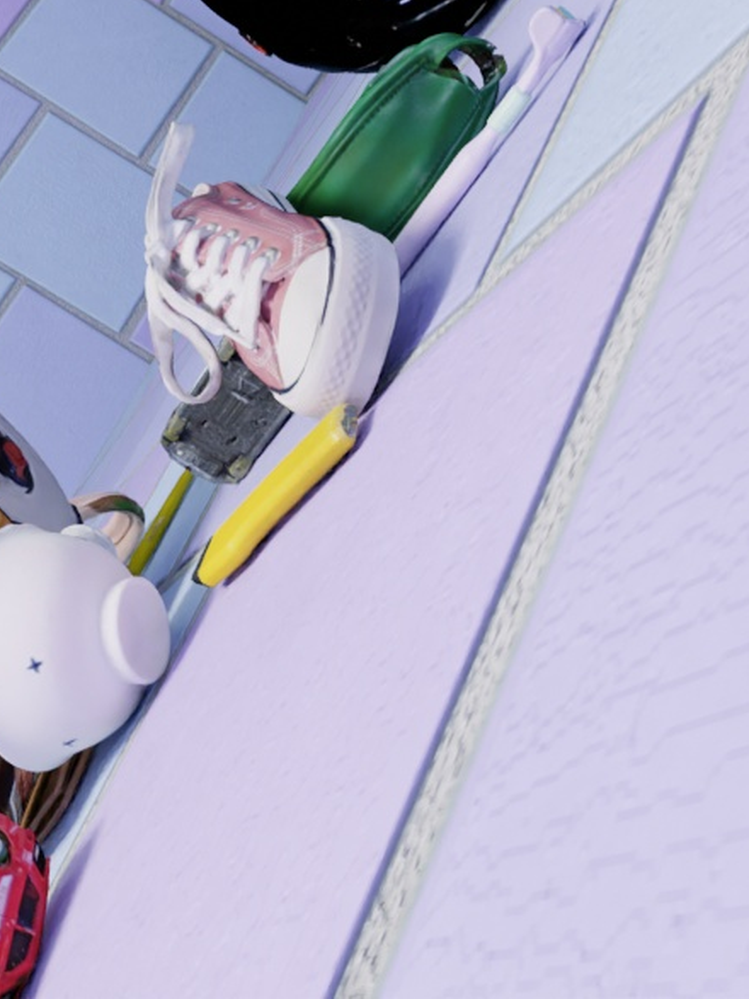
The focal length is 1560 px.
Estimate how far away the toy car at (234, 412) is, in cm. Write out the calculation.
Edges: (182, 467), (264, 385)
Actual size parallel to the image plane ≈ 6.3 cm
Size in pixels = sqrt((264 - 182)^2 + (467 - 385)^2) = 116 px
Depth = focal length * actual size / size in pixels = 1560 * 6.3 / 116 = 84.7 cm
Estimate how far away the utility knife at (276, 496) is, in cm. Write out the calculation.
Edges: (356, 412), (195, 582)
Actual size parallel to the image plane ≈ 10.0 cm
Size in pixels = sqrt((356 - 195)^2 + (582 - 412)^2) = 234 px
Depth = focal length * actual size / size in pixels = 1560 * 10.0 / 234 = 66.7 cm
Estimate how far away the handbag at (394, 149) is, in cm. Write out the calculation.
Edges: (478, 37), (337, 217)
Actual size parallel to the image plane ≈ 12.0 cm
Size in pixels = sqrt((478 - 337)^2 + (217 - 37)^2) = 229 px
Depth = focal length * actual size / size in pixels = 1560 * 12.0 / 229 = 81.7 cm
